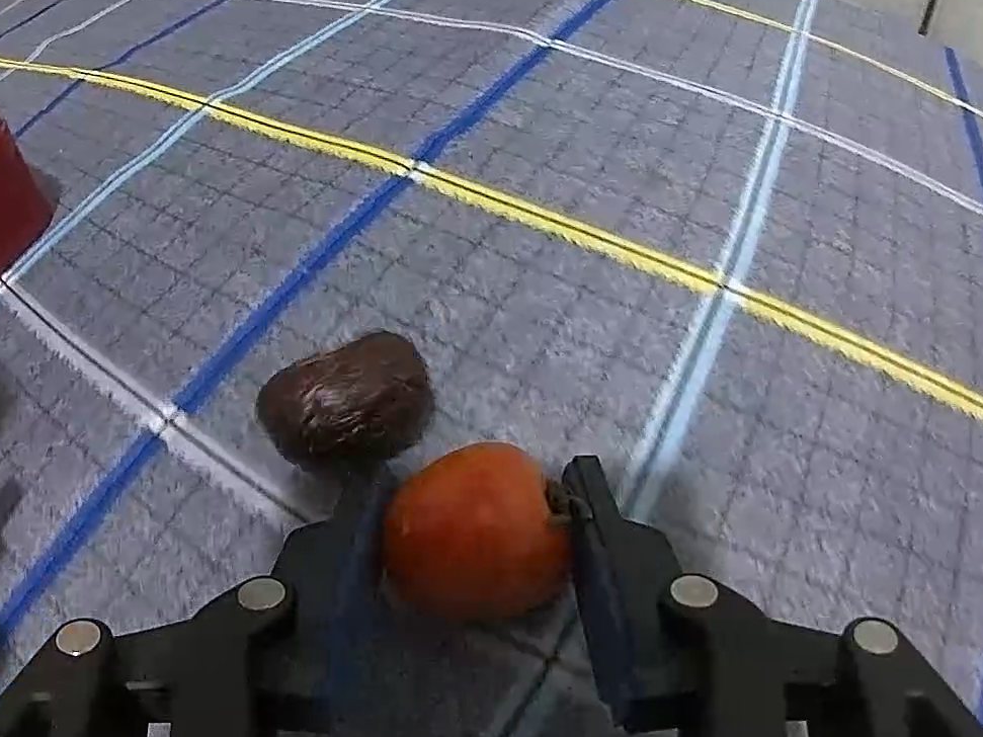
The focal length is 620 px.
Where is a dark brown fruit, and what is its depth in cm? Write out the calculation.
Position in the image: (362, 399)
Edges: (270, 439), (428, 375)
Size in the image = √((428 − 270)² + (439 − 375)²) = 170 px
Physical size ≈ 3.3 cm
Depth = focal length × physical size ÷ size in the image = 620 × 3.3 ÷ 170 = 12.0 cm
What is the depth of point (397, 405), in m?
0.116
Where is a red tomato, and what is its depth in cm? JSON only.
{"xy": [475, 546], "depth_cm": 9.3}
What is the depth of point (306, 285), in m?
0.166
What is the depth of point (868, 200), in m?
0.188
